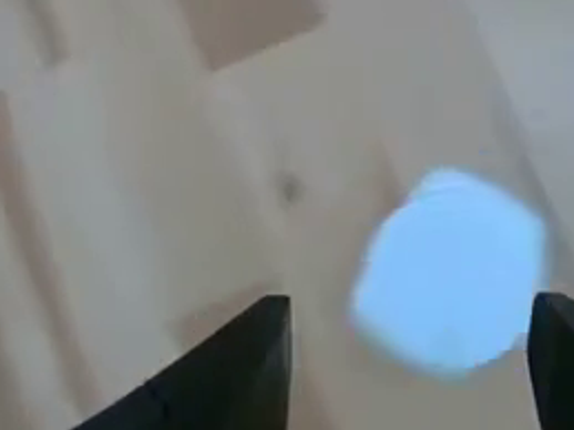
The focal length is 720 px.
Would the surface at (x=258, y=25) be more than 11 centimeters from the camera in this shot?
yes
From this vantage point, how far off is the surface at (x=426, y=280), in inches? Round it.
6 inches
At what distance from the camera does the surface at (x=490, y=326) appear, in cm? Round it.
15 centimeters
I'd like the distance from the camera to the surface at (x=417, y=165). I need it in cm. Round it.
24 centimeters
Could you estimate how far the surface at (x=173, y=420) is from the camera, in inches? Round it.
3 inches
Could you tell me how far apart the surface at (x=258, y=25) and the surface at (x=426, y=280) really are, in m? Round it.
0.13 meters
